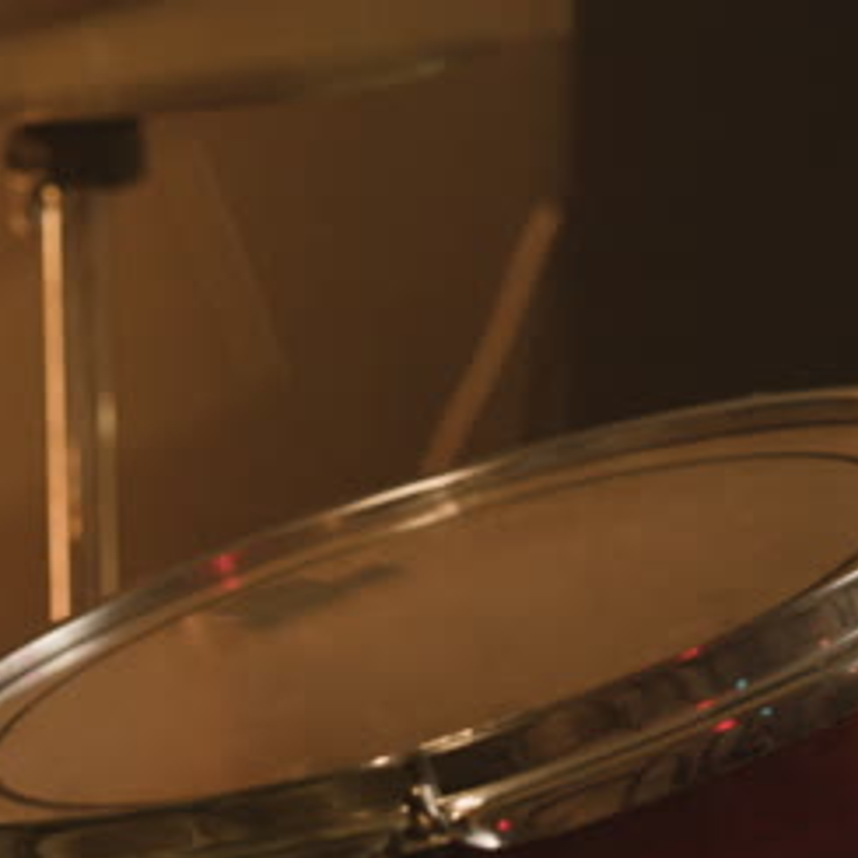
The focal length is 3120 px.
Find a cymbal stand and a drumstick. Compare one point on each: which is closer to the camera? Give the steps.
Cymbal stand: at (75, 341), depth: about 130.2 cm
Drumstick: at (495, 341), depth: about 149.3 cm
Depths: 130.2 < 149.3
Closer to the camera: cymbal stand
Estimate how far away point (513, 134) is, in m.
1.451
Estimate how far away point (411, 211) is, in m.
1.548
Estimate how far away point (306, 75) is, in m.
1.228
